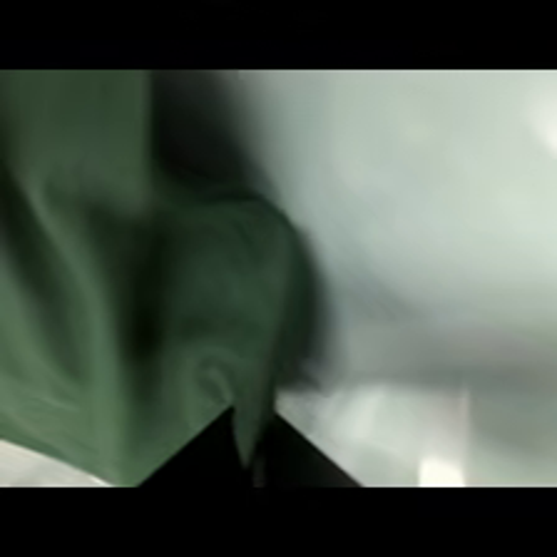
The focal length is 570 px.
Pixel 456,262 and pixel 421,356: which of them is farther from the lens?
Pixel 421,356

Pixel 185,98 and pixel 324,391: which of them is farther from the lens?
Pixel 324,391

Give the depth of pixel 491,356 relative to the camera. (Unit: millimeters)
Approx. 129 millimetres

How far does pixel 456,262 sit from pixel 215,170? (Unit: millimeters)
Approx. 60 millimetres

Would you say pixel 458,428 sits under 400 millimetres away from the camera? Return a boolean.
True

